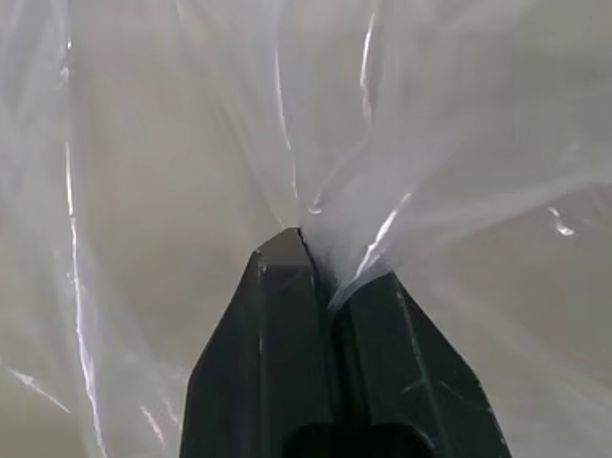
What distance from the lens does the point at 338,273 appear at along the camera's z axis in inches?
3.13

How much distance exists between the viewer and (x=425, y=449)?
6.1cm

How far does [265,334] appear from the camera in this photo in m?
0.069

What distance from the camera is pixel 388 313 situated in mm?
73

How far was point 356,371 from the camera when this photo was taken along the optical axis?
0.068m

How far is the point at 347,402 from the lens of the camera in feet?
0.222

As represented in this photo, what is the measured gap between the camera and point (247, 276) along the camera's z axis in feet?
0.262
